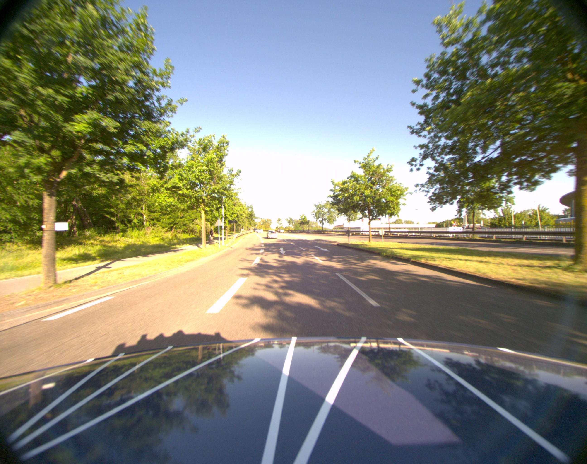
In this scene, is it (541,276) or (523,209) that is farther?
(523,209)

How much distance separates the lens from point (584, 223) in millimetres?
5329

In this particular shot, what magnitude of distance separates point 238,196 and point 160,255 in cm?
1405

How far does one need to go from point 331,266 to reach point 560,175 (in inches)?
289

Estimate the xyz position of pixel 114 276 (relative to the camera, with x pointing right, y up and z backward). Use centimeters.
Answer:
(-701, -163, -804)

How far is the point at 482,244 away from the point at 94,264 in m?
25.0

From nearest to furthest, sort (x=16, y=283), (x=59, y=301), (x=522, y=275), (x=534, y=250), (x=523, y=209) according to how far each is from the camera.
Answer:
(x=59, y=301) < (x=522, y=275) < (x=16, y=283) < (x=534, y=250) < (x=523, y=209)

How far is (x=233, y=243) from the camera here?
24742 millimetres

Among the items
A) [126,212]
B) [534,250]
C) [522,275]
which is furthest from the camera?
[126,212]

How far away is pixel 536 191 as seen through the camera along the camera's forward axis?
23.2 feet

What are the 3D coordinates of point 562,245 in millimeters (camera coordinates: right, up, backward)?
(16135, -655, -12411)

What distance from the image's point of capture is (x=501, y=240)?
15.9m

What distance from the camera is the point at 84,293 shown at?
6027 millimetres

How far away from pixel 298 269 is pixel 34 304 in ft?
25.0

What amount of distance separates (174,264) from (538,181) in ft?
49.5

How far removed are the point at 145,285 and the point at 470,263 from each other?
1176 cm

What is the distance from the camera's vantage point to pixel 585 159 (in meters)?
5.28

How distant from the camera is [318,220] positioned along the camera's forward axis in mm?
57399

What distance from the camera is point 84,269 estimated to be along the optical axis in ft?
31.6

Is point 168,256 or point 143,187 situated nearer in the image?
point 168,256

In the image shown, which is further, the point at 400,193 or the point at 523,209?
the point at 523,209

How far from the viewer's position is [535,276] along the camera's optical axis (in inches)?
216

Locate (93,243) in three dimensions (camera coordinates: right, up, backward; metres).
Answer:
(-16.14, -0.73, -16.56)
